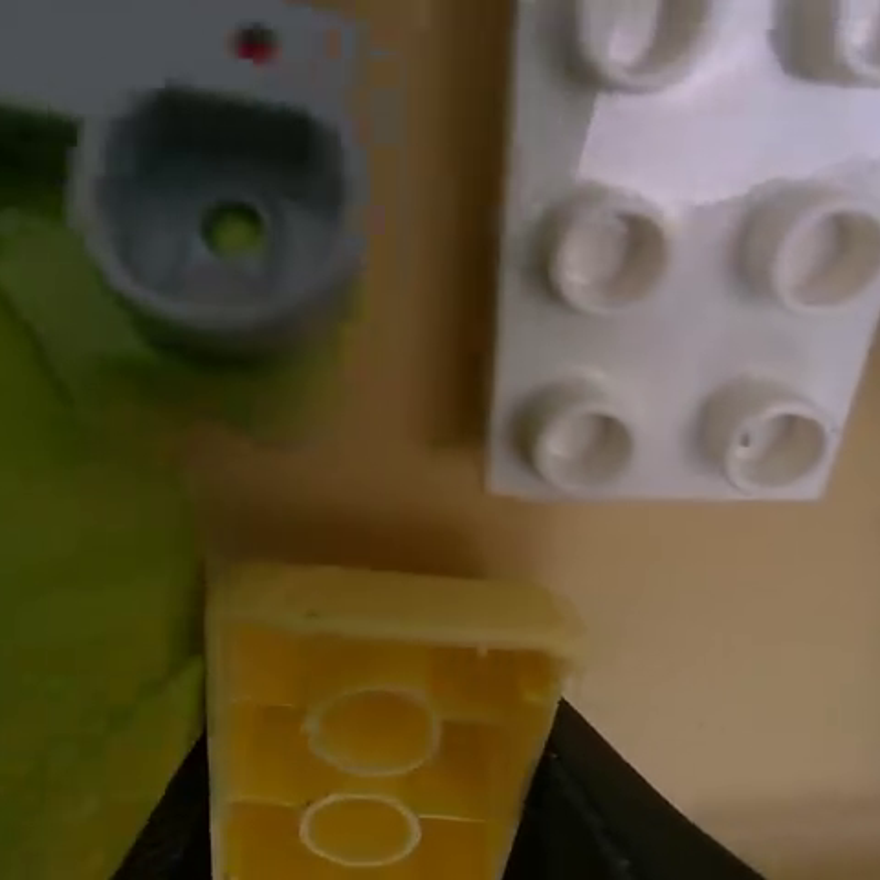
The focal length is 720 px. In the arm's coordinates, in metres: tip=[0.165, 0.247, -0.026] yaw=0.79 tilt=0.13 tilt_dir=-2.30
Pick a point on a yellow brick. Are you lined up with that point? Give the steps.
Yellow brick: pixel (373, 732)
Spot straight below the gripper: (360, 706)
Error right in the picture ≈ 0.004 m
Error up in the picture ≈ 0.019 m (measured parallel to the ground, though from here the point appears below the landing spot)
Picture right, in the arm's axes = (cos(yaw), sin(yaw)) = (cos(0.79), sin(0.79)) = (0.704, 0.710)
Picture up, in the arm's axes = (-sin(yaw), cos(yaw)) = (-0.710, 0.704)
Move = error right · picture right + error up · picture up = 0.004 · (0.704, 0.710) + 0.019 · (-0.710, 0.704) = (-0.011, 0.016) m
Goal = tip + move = (0.165, 0.247) + (-0.011, 0.016) = (0.154, 0.263) m
Length of the move = √((-0.011)² + 0.016²) = 0.019 m
Lined up (within 0.02 m)? 0.019 < 0.02, so yes
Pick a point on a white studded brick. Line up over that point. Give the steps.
White studded brick: pixel (690, 275)
Spot straight below the gripper: (360, 706)
Error right in the picture ≈ 0.028 m
Error up in the picture ≈ 0.060 m
Picture right, in the arm's axes = (cos(yaw), sin(yaw)) = (cos(0.79), sin(0.79)) = (0.704, 0.710)
Picture up, in the arm's axes = (-sin(yaw), cos(yaw)) = (-0.710, 0.704)
Move = error right · picture right + error up · picture up = 0.028 · (0.704, 0.710) + 0.060 · (-0.710, 0.704) = (-0.023, 0.062) m
Goal = tip + move = (0.165, 0.247) + (-0.023, 0.062) = (0.142, 0.309) m
Length of the move = √((-0.023)² + 0.062²) = 0.066 m
Already lined up (within 0.02 m)? 0.066 ≥ 0.02, so no
